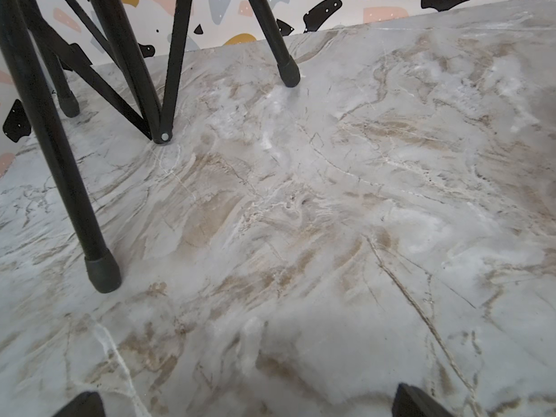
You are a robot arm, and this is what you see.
(1) What's the z-distance of the spot at pixel (33,237) from the camera? (Unit: millimeters)
Solution: 225
(2) How far away does the spot at pixel (384,210) sit from the point where this was shot? (Unit: millimeters)
Solution: 215
(3) Estimate the distance from the camera to the spot at pixel (465,228). (Unit: millimeters)
Solution: 201
(4) Give me the depth of the spot at pixel (185,335). (Unit: millimeters)
Solution: 169
(5) Estimate the camera's range to the spot at pixel (17,321). (Unit: millimeters)
Solution: 180
(6) How far off is the spot at pixel (33,237) from the spot at pixel (257,355)? (Unit: millimeters)
Solution: 204
(7) Please tell me the depth of the spot at pixel (524,278) as seen from the camera. (Unit: millimeters)
Solution: 178
